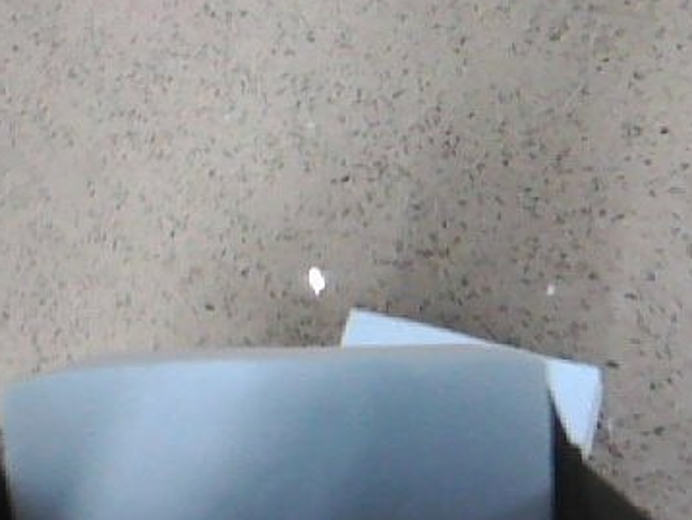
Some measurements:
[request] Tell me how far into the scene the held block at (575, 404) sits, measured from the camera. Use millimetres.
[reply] 213 mm
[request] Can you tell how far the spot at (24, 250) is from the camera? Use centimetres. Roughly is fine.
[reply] 33 cm
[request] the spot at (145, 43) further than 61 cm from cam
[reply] No
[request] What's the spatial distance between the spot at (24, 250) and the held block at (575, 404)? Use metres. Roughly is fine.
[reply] 0.21 m
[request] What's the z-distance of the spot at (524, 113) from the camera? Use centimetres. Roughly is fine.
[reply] 30 cm
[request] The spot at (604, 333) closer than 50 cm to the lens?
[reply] Yes
